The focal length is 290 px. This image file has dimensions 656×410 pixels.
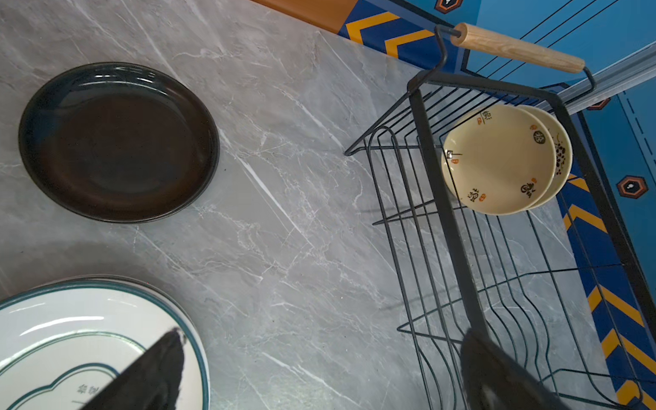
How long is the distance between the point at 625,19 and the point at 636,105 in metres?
0.19

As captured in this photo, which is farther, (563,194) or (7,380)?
(563,194)

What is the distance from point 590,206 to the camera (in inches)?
25.84

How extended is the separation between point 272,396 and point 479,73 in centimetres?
66.0

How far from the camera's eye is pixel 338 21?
18.34 inches

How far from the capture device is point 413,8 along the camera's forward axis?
0.45 meters

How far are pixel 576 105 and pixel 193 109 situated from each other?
83.4 cm

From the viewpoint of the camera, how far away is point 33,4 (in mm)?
268

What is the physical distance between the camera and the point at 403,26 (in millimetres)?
481

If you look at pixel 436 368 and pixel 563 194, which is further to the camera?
pixel 563 194

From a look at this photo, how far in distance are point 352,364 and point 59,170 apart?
0.34 metres

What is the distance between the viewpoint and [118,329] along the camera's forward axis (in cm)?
22.2

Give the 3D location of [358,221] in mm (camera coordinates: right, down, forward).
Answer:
(40, 19, 387)

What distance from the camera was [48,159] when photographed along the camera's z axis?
0.23 metres

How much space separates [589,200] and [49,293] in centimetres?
91.1

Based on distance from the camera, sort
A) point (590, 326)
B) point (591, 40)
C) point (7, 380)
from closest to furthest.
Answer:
point (7, 380) → point (591, 40) → point (590, 326)

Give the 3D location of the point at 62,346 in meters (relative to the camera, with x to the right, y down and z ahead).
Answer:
(-0.188, 0.093, 0.207)

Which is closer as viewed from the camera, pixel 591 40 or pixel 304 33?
pixel 304 33

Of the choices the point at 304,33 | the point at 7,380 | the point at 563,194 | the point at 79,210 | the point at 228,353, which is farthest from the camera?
the point at 563,194

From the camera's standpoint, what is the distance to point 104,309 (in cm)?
21.7

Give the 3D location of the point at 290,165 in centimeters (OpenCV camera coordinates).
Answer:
(-4.8, -4.8, 36.0)

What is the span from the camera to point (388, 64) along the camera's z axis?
1.644ft

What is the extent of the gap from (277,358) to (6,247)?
0.24 m
